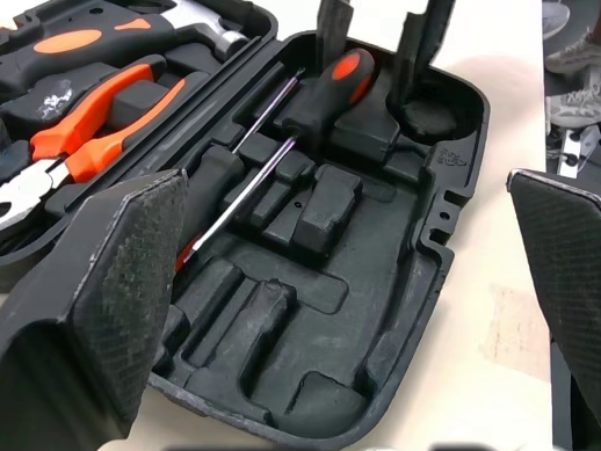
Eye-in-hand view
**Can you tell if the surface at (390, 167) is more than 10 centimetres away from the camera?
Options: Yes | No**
Yes

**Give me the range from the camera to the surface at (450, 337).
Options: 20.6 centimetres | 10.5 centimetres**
20.6 centimetres

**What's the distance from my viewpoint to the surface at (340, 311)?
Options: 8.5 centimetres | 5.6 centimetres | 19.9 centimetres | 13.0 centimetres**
19.9 centimetres

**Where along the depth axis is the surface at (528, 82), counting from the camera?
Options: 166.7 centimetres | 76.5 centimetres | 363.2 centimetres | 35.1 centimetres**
35.1 centimetres

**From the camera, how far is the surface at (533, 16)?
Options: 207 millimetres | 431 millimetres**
431 millimetres

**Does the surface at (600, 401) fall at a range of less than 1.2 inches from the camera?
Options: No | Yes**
No

